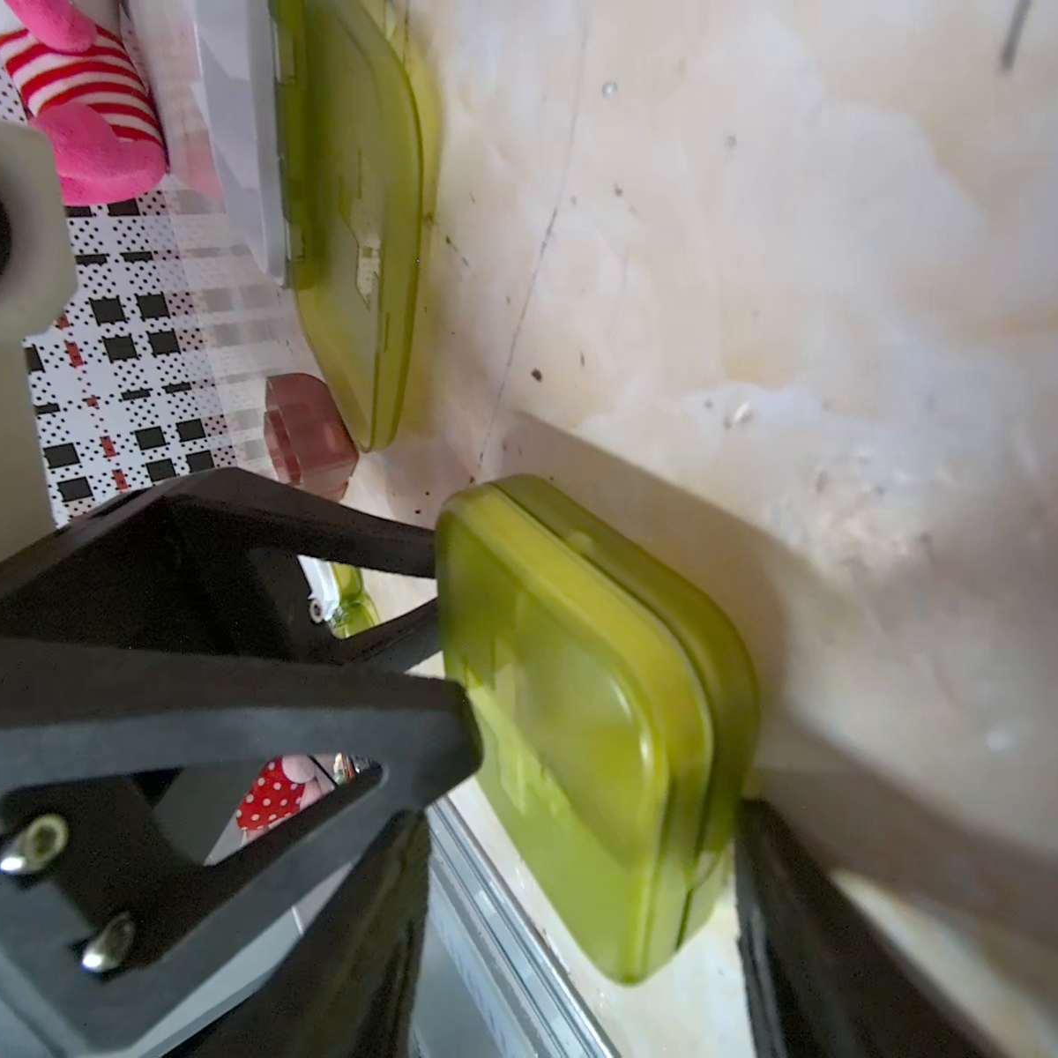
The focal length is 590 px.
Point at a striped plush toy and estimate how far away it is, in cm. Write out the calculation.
Location: (70, 68)
Endpoints: (27, 109), (128, 57)
Size in the image = sqrt((128 - 27)^2 + (109 - 57)^2) = 114 px
True size ≈ 6.8 cm
Depth = focal length * true size / size in the image = 590 * 6.8 / 114 = 35.2 cm
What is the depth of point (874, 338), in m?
0.061
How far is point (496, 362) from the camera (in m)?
0.124
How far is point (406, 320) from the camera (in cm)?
14.8
